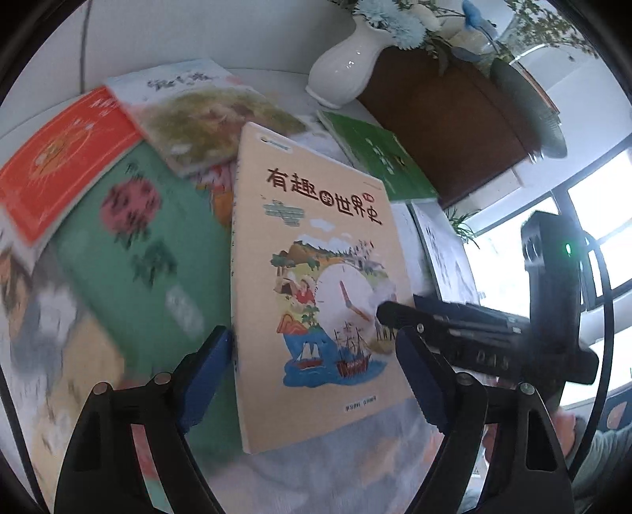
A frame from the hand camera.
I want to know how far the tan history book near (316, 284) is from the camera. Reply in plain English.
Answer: Approximately 6.0 inches.
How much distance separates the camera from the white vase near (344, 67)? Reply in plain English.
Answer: Depth: 10.7 inches.
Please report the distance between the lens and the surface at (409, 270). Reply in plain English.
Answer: 9.9 inches.
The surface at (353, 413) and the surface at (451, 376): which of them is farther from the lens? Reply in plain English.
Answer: Probably the surface at (353, 413).
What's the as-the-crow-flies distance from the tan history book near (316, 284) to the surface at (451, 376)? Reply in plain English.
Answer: 3.9 inches or so.
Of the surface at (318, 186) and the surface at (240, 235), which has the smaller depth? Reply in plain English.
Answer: The surface at (240, 235), I think.
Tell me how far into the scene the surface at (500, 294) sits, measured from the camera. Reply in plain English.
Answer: Depth: 61.6 inches.
